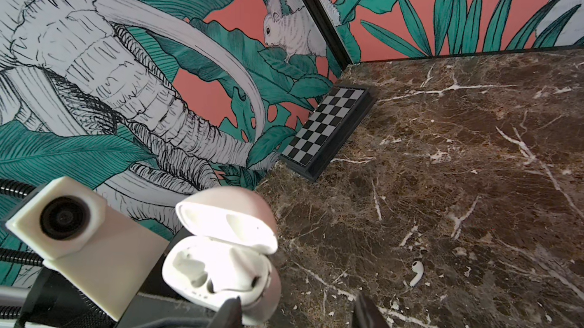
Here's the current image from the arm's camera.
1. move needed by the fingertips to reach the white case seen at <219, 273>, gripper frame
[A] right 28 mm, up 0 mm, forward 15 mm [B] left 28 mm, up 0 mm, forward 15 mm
B
